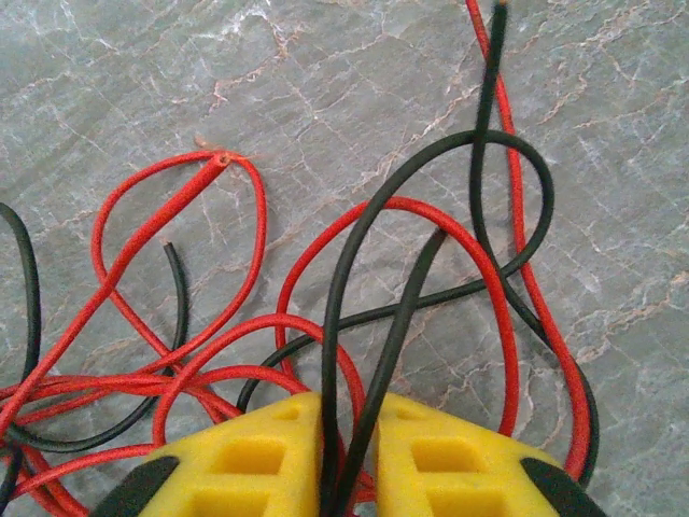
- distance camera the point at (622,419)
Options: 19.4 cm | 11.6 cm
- 11.6 cm
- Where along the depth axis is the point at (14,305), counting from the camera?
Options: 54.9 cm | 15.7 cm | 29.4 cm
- 15.7 cm
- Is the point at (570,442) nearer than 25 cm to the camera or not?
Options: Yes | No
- Yes
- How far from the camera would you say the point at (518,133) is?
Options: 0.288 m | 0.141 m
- 0.141 m
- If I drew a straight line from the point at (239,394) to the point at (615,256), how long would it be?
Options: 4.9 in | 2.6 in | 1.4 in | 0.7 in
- 4.9 in
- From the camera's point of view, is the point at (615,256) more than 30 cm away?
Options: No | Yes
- No
